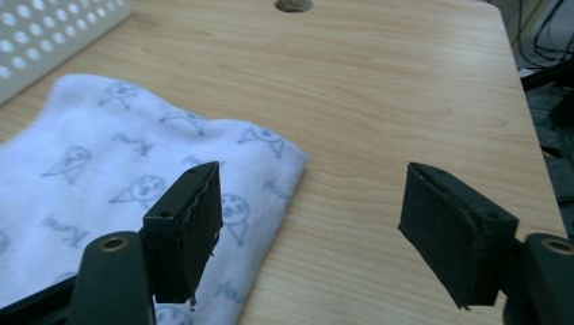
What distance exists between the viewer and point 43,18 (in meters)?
0.26

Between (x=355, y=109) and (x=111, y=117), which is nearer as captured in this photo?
(x=111, y=117)

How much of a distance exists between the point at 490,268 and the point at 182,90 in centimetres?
25.7

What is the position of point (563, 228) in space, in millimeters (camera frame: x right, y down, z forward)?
(166, 40, 175)

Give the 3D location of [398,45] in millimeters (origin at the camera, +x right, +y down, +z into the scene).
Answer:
(118, -123, 308)

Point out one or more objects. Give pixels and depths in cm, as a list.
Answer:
- folded towel [127,197]: 16.2 cm

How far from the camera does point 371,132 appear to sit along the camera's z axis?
0.23 m

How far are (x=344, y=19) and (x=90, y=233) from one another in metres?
0.33

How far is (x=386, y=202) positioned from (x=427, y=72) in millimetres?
158

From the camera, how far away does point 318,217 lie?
181 millimetres

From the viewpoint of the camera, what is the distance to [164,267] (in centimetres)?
6.8

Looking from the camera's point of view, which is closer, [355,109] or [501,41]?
[355,109]

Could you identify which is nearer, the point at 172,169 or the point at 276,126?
the point at 172,169

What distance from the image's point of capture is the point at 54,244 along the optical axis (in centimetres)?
14.4

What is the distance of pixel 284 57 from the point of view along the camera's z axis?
294mm

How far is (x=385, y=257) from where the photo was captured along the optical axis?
0.16 metres

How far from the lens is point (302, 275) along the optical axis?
0.520ft

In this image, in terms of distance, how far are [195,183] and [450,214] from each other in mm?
68
